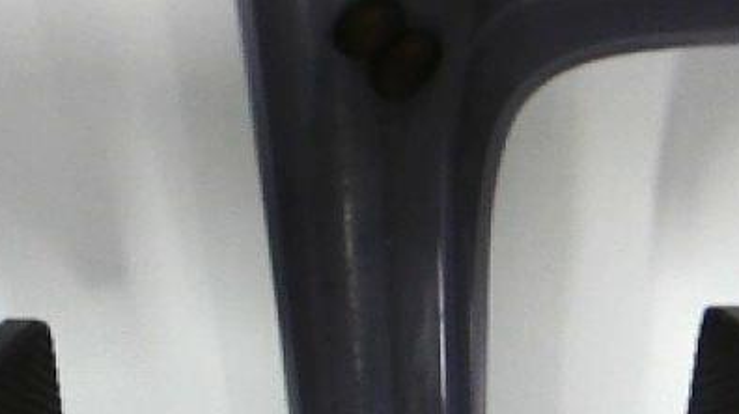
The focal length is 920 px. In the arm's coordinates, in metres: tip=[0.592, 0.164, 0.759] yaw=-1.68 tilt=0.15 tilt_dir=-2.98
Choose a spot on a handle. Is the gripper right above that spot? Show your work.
Handle: pixel (376, 347)
Where the gripper would land: (359, 210)
Offset right in the picture ≈ 0.003 m
Offset up in the picture ≈ -0.028 m
Picture right, in the arm's axes = (cos(yaw), sin(yaw)) = (cos(-1.68), sin(-1.68)) = (-0.109, -0.994)
Picture up, in the arm's axes = (-sin(yaw), cos(yaw)) = (0.994, -0.109)
Move = offset right × picture right + offset up × picture up = 0.003 × (-0.109, -0.994) + (-0.028) × (0.994, -0.109) = (-0.028, 0.000) m
Target = tip + move = (0.592, 0.164) + (-0.028, 0.000) = (0.564, 0.164) m
Distance to move = √((-0.028)² + 0.000²) = 0.028 m
Lined up (within 0.02 m)? 0.028 ≥ 0.02, so no
